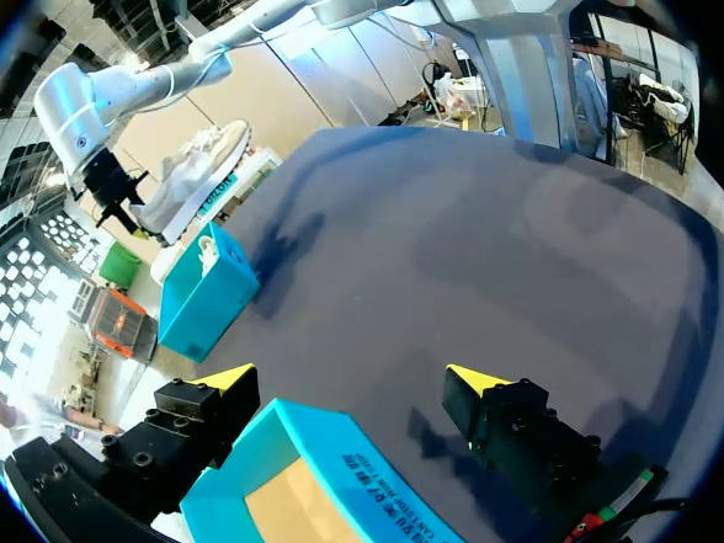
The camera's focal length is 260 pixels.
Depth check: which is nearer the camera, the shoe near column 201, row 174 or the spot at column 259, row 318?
The shoe near column 201, row 174.

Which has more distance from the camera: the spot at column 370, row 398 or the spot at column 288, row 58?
The spot at column 288, row 58 sits farther back.

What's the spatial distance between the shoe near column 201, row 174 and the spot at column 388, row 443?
Roughly 0.511 m in a straight line.

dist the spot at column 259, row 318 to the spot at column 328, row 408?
Straight line: 0.295 m.

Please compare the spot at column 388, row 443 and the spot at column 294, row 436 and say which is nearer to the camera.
The spot at column 294, row 436 is in front.

